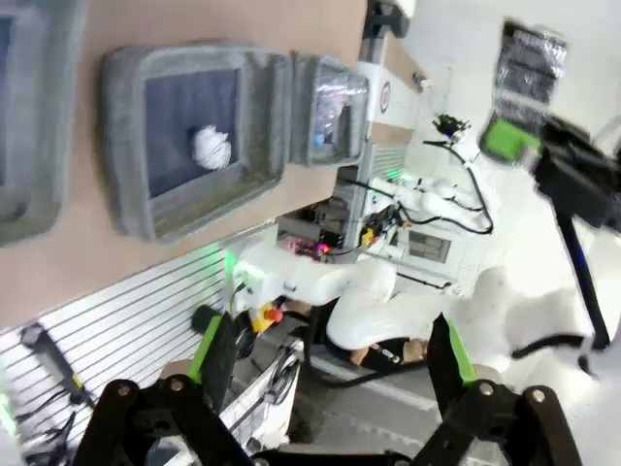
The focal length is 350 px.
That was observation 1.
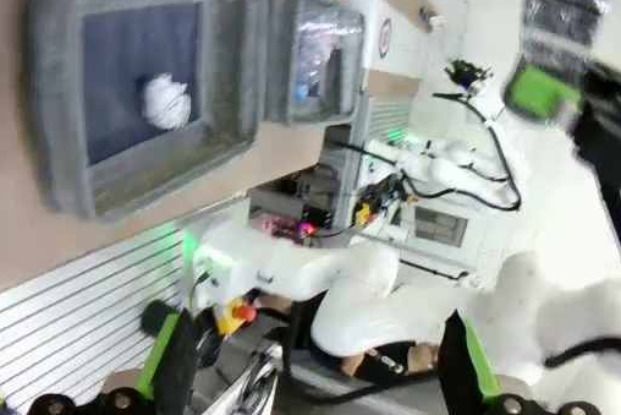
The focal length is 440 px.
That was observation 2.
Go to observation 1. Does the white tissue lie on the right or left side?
Left
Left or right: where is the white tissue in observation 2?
Left
